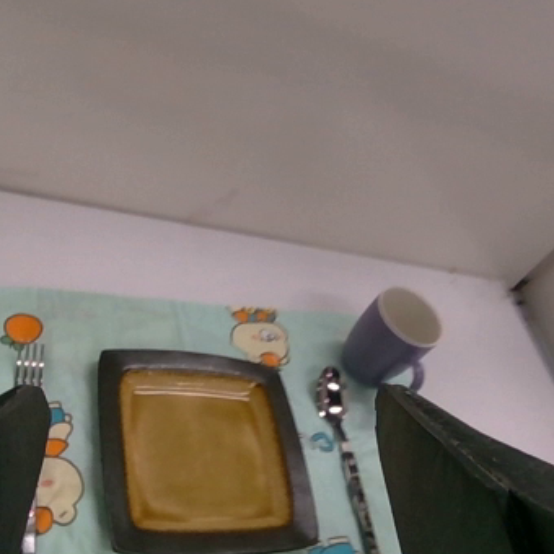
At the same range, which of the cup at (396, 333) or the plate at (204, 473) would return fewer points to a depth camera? the cup
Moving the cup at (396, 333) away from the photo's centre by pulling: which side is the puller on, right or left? right
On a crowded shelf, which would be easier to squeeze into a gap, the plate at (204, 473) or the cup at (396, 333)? the cup
